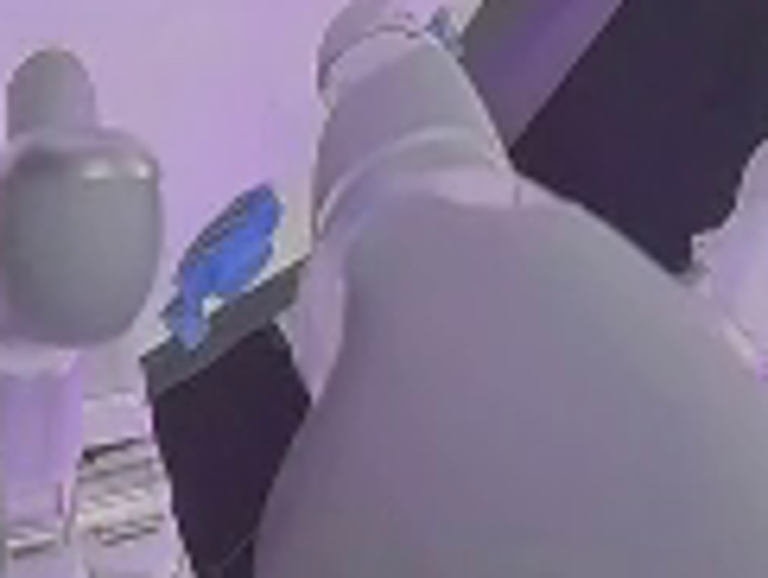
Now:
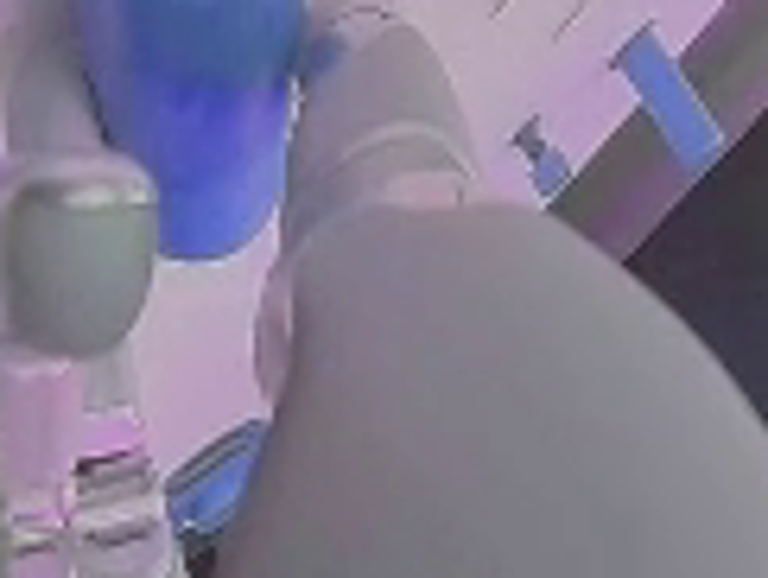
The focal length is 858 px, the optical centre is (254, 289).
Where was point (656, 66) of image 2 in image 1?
out of view
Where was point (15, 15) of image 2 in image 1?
out of view
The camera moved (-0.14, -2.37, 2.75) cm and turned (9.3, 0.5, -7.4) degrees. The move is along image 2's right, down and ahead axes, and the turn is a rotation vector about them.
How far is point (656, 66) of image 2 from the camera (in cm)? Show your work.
In image 1: out of view, so can't triangulate
Depth: about 26.9 cm
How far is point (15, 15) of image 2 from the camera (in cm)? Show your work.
In image 1: out of view, so can't triangulate
Depth: about 12.7 cm
